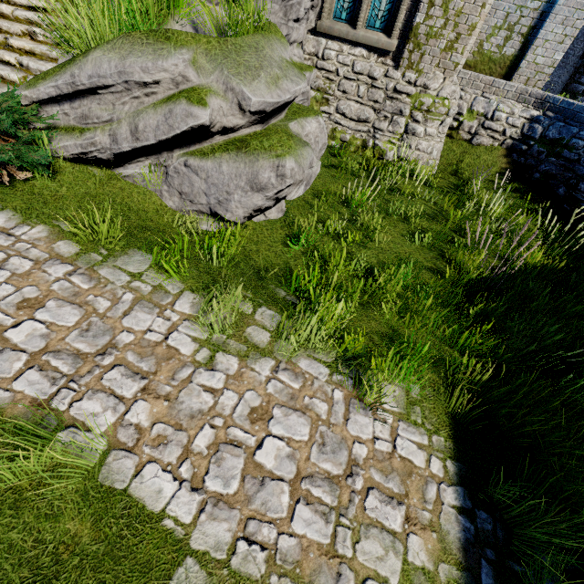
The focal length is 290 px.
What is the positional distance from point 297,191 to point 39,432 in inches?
176

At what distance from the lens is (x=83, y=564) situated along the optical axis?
202 cm

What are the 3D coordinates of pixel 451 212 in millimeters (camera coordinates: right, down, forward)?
(4034, -2023, 7398)

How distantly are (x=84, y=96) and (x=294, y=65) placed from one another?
3.47 m

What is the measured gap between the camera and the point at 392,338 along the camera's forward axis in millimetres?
4262

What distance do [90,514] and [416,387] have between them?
138 inches

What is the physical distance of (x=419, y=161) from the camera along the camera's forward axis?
362 inches

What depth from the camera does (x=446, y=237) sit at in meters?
6.46

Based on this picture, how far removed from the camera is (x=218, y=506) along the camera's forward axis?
95.4 inches

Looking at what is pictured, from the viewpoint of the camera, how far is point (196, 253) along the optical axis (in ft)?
15.2

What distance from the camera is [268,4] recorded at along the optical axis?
20.4ft

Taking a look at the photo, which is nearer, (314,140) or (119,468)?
(119,468)

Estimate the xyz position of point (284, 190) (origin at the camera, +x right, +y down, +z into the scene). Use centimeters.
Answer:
(-13, -169, 485)

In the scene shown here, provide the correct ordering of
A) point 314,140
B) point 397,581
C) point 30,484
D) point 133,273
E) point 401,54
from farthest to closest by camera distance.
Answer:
point 401,54 > point 314,140 > point 133,273 > point 397,581 > point 30,484

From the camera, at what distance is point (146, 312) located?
3.49 m

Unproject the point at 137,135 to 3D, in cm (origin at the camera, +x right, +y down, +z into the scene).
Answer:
(-229, -232, 432)

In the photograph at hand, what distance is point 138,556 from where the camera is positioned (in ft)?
6.93

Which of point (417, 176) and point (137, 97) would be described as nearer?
point (137, 97)

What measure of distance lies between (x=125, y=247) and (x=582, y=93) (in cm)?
3538

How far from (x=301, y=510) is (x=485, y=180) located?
1059 centimetres

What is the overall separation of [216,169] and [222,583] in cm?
479

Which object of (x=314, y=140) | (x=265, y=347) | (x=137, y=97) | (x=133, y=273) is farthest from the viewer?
(x=314, y=140)

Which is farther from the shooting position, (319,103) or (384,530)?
(319,103)
